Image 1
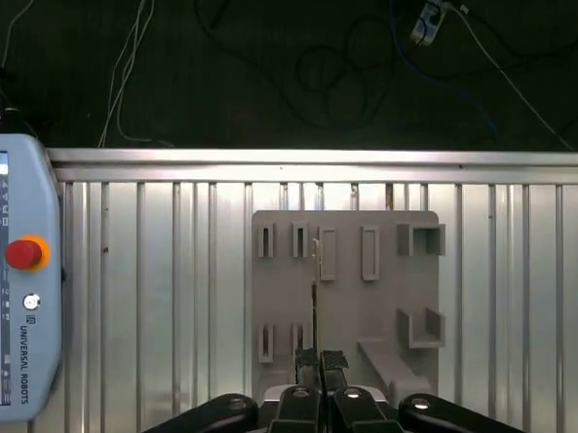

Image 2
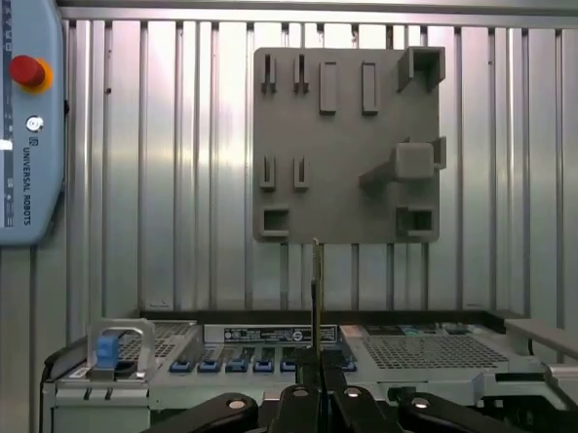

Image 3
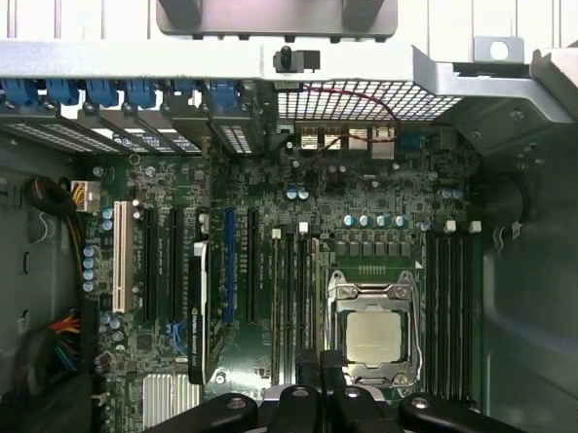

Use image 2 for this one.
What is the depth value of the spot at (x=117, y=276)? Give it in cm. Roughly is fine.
43
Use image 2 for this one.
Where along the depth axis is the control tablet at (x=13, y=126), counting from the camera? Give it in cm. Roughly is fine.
40
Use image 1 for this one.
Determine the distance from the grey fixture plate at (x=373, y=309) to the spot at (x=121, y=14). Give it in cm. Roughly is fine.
131
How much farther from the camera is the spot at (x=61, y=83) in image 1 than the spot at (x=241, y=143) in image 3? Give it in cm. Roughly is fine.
100
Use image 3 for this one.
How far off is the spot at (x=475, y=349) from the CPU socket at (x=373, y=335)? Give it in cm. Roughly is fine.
9
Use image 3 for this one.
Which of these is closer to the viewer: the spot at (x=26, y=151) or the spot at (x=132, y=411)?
spot at (x=26, y=151)
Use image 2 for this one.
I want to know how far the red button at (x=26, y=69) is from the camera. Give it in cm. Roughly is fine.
38
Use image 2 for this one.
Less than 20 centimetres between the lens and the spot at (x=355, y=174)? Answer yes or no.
no
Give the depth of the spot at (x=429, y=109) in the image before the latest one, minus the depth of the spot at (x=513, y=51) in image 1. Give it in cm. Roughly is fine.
-85
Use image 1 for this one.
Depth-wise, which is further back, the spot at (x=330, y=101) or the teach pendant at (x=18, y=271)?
spot at (x=330, y=101)
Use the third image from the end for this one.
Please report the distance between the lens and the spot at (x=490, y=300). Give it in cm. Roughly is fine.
43
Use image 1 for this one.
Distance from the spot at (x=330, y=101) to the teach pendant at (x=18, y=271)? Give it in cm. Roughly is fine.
106
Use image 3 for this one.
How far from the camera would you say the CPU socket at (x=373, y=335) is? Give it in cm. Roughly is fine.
30
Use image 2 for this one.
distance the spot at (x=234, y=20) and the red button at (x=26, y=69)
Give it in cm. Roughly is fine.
22
